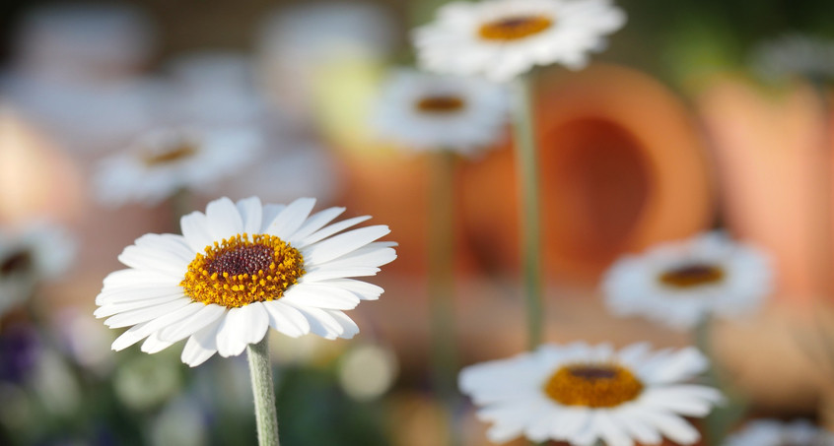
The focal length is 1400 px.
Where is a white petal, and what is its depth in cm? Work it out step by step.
Location: (152, 327)
Opposite edges: (111, 346), (201, 303)
Apparent span = sqrt((201 - 111)^2 + (346 - 303)^2) = 100 px
True span ≈ 1.6 cm
Depth = focal length * true span / apparent span = 1400 * 1.6 / 100 = 22.4 cm
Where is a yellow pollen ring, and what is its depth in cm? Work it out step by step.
Location: (243, 271)
Opposite edges: (179, 284), (303, 259)
Apparent span = sqrt((303 - 179)^2 + (284 - 259)^2) = 126 px
True span ≈ 2.2 cm
Depth = focal length * true span / apparent span = 1400 * 2.2 / 126 = 24.4 cm
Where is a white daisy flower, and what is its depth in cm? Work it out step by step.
Location: (243, 280)
Opposite edges: (98, 303), (393, 250)
Apparent span = sqrt((393 - 98)^2 + (303 - 250)^2) = 300 px
True span ≈ 5.2 cm
Depth = focal length * true span / apparent span = 1400 * 5.2 / 300 = 24.3 cm
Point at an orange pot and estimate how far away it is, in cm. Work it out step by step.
Location: (595, 175)
Opposite edges: (471, 238), (694, 124)
Apparent span = sqrt((694 - 471)^2 + (238 - 124)^2) = 250 px
True span ≈ 11.5 cm
Depth = focal length * true span / apparent span = 1400 * 11.5 / 250 = 64.4 cm
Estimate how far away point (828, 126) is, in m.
0.56
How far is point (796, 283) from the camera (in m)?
0.59
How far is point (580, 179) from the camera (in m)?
0.66
